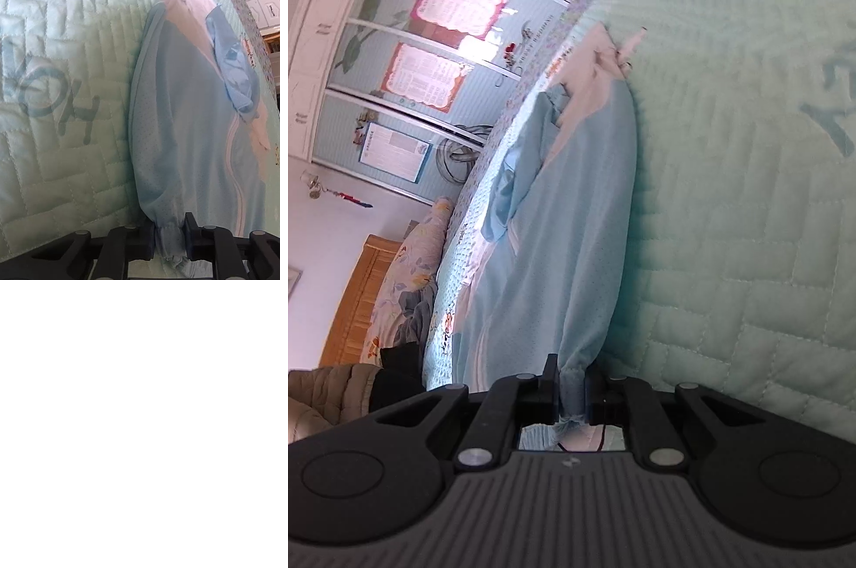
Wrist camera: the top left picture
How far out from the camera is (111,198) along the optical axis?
0.145m

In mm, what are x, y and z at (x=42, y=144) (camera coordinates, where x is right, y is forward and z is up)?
(-54, 117, -1)

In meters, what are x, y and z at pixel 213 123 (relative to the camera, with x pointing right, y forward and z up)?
(0.095, 0.279, 0.023)

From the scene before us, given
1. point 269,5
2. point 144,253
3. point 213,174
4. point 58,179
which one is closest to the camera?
point 144,253

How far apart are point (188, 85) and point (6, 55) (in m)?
0.190

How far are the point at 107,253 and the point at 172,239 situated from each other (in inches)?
2.79

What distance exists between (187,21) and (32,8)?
0.229 metres

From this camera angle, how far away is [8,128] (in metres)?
0.104

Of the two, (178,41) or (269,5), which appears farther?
(269,5)

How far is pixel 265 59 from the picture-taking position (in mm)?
1142

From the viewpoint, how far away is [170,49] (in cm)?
22.7

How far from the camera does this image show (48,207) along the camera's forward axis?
11.1 cm

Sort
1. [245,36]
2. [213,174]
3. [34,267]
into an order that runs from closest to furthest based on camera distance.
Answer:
[34,267] < [213,174] < [245,36]

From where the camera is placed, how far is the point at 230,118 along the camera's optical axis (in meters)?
0.334

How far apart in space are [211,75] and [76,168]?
0.820 ft

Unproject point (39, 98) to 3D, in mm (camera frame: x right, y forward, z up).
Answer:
(-59, 120, 25)

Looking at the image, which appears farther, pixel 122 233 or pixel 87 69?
pixel 87 69

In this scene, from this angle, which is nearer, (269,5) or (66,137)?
(66,137)

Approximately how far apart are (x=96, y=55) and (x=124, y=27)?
0.054 m

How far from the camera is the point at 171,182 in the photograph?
0.160m

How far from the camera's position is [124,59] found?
0.182 meters

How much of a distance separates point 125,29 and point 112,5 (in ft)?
0.089

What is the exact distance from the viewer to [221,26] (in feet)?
1.312
